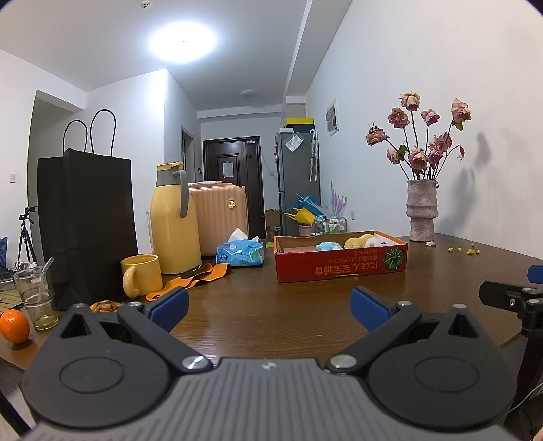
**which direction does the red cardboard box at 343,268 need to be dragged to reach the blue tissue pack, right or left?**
Left.

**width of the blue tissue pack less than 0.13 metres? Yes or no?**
Yes.

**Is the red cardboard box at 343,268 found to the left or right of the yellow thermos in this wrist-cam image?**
Right.

